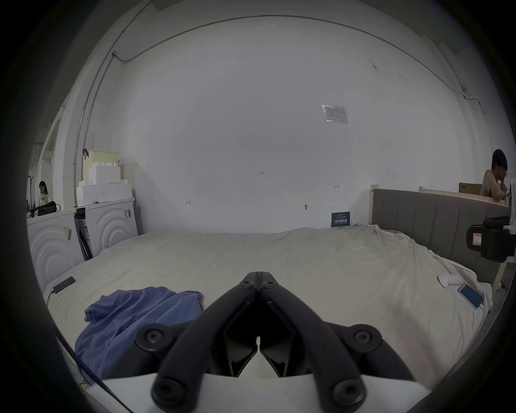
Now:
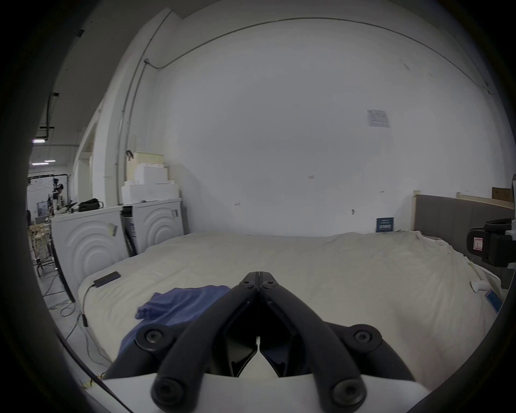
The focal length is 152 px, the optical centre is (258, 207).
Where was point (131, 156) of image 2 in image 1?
[86, 155]
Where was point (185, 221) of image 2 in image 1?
[139, 221]
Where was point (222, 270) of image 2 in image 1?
[165, 270]
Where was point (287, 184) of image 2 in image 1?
[237, 180]
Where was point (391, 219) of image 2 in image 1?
[347, 214]
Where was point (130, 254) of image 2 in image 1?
[85, 258]
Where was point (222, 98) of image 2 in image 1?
[178, 93]
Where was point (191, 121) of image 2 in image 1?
[146, 117]
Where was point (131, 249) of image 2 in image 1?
[86, 253]
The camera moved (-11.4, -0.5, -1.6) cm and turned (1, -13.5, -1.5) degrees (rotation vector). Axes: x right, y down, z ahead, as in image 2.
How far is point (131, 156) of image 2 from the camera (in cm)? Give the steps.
Same point in image 1: (86, 155)
Lens distortion: too large to triangulate
Depth by eye ≈ 110.8 cm
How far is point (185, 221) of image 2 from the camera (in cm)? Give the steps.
Same point in image 1: (139, 221)
Lens distortion: too large to triangulate
Depth by eye ≈ 156.3 cm
